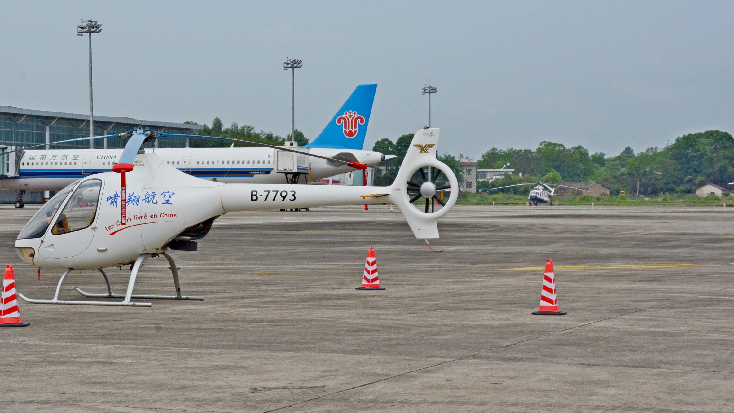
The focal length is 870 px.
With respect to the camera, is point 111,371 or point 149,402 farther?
point 111,371

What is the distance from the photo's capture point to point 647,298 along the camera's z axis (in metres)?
17.2

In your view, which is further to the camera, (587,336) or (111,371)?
(587,336)

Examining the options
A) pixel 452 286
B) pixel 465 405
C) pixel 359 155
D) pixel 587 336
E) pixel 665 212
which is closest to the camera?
pixel 465 405

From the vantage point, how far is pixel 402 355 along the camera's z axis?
1104cm

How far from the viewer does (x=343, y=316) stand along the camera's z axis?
14546 millimetres

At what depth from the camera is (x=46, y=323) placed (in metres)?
13.7

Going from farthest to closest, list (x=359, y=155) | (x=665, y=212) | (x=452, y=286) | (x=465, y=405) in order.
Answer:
(x=665, y=212)
(x=359, y=155)
(x=452, y=286)
(x=465, y=405)

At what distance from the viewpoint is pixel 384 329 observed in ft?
43.1

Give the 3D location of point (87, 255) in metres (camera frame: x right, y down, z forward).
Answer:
(-5.42, 0.96, 16.68)

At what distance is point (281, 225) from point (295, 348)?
116 ft

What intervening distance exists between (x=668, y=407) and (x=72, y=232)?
39.4 feet

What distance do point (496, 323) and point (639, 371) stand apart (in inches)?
149

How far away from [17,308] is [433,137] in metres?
9.58

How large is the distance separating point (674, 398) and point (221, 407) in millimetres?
4402

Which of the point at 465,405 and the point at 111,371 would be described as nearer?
the point at 465,405

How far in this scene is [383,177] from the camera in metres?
45.3

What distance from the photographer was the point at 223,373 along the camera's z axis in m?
9.82

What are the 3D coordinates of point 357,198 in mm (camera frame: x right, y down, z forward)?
(-216, -180, 18636)

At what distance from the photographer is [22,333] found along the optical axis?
496 inches

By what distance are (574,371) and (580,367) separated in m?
0.27

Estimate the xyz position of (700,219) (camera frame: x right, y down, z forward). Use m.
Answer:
(22.23, 0.83, 59.07)

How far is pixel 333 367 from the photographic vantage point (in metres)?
10.2
